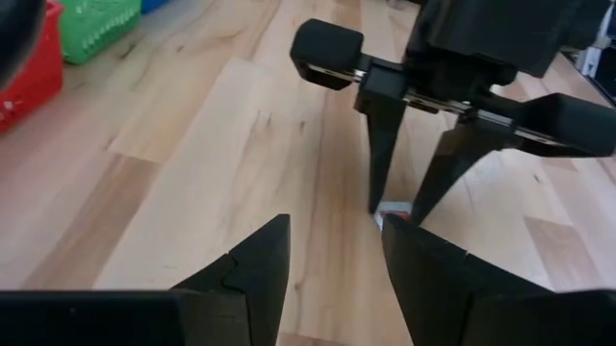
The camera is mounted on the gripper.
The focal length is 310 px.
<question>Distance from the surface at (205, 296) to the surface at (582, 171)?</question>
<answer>38.2 cm.</answer>
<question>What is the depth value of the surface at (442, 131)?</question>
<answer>29.4 cm.</answer>
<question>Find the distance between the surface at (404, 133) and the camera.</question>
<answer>27.8 cm.</answer>
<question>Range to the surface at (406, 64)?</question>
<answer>19.0 cm.</answer>
